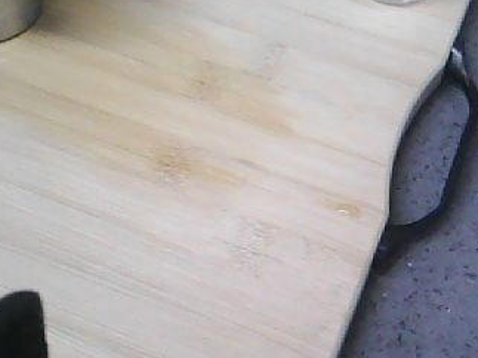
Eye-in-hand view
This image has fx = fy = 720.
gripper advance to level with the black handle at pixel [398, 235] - 6 in.
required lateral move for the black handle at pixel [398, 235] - Right.
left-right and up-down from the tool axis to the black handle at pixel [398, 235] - Right 1 in, then down 2 in.
